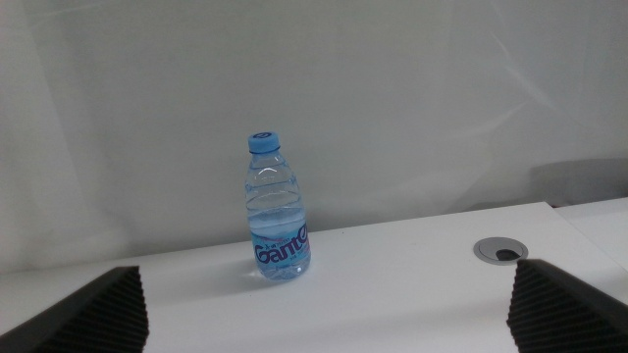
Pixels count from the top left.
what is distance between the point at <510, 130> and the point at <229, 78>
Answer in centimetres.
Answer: 38.9 cm
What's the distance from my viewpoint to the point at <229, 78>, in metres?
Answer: 0.556 m
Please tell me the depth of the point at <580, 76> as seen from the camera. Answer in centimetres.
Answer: 59.7 cm
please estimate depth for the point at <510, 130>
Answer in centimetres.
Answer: 61.6 cm
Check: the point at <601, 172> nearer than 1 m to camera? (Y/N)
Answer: Y
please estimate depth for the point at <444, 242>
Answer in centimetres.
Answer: 54.4 cm
